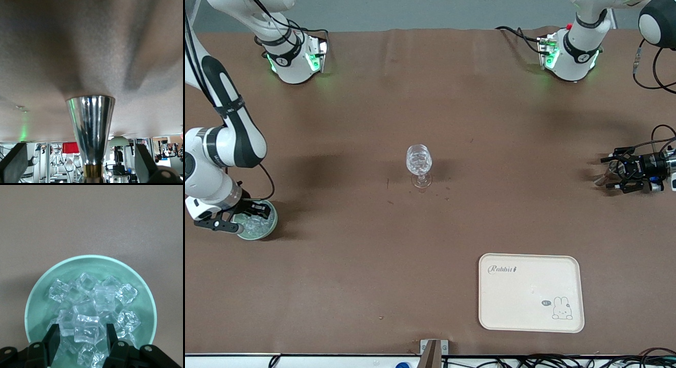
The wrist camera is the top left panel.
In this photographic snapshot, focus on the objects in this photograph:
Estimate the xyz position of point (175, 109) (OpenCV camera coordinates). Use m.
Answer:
(0.099, 0.021, 0.217)

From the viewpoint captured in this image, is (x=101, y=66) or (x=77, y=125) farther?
(x=77, y=125)

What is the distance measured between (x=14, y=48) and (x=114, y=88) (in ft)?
0.234

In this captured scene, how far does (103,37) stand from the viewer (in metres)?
0.062

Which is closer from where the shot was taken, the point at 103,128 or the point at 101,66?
the point at 101,66

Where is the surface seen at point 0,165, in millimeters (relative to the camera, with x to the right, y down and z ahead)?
(-59, 48, 120)

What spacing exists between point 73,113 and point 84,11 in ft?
0.335

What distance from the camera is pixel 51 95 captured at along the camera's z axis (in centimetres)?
13.1

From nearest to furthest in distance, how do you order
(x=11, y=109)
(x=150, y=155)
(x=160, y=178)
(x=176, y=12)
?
1. (x=176, y=12)
2. (x=160, y=178)
3. (x=150, y=155)
4. (x=11, y=109)

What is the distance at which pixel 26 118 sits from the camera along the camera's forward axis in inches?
8.80

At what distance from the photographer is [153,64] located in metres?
0.086

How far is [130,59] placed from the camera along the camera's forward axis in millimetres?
79

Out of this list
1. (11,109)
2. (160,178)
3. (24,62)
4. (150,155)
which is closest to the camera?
(24,62)

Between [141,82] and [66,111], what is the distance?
104mm

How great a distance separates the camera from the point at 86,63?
0.267 ft

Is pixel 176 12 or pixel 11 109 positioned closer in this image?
pixel 176 12

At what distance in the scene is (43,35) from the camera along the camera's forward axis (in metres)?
0.060

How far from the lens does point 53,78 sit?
99 mm

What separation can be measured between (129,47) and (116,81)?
40mm

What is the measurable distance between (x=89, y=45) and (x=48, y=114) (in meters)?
0.148

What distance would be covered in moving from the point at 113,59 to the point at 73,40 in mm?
22

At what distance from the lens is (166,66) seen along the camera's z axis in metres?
0.088

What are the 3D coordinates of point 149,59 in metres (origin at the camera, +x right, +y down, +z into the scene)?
(0.025, -0.014, 0.080)
